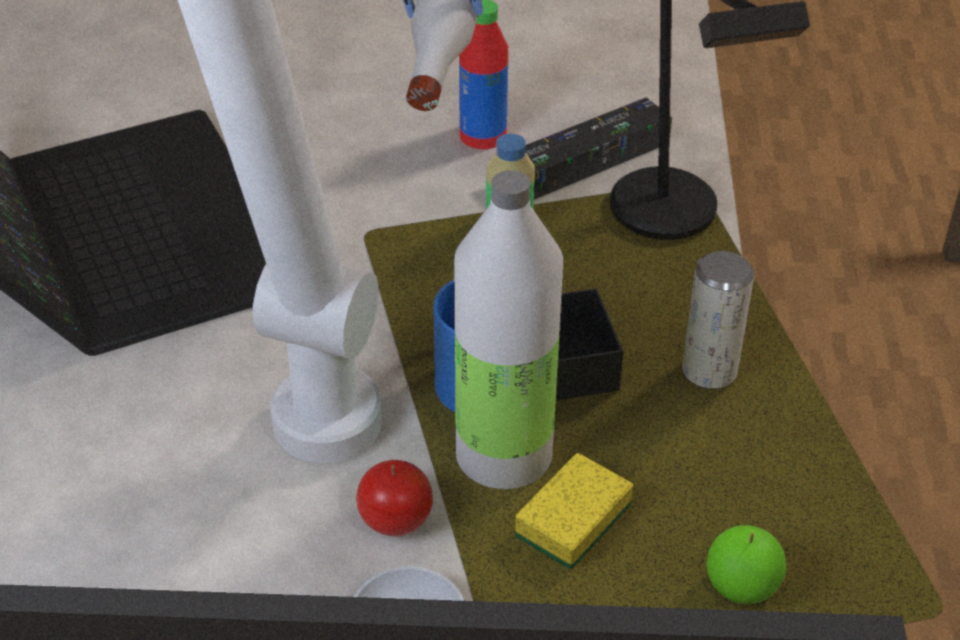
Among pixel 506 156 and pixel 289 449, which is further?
pixel 506 156

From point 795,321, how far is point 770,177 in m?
0.415

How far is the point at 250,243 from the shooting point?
158.2 cm

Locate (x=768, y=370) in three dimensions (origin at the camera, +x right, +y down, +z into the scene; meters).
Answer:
(0.279, 0.049, 1.464)

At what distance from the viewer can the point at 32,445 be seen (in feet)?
4.556

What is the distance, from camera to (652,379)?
145.4 centimetres

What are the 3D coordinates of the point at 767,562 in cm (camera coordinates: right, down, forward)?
(23.3, 19.6, 122.6)

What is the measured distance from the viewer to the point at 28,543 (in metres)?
1.305

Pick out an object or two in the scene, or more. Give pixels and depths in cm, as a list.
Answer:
- box (594, 146): 166.6 cm

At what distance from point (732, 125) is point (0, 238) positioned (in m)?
1.946

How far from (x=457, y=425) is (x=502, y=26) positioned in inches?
29.07

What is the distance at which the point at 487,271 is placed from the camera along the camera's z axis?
1.193 m

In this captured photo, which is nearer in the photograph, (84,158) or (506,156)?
(506,156)

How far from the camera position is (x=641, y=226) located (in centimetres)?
160.0

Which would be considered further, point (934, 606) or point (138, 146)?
point (138, 146)

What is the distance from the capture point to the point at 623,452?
1385mm

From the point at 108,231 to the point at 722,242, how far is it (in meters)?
0.648

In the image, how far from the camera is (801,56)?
3.291m
